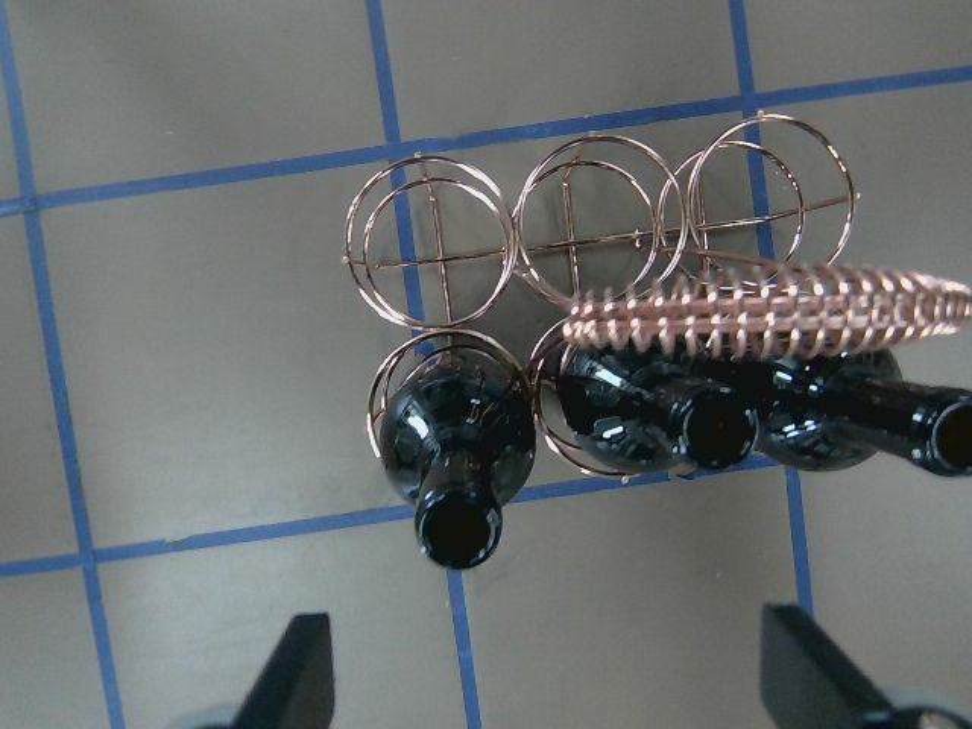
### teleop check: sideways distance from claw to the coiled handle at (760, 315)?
About 0.046 m right, I think.

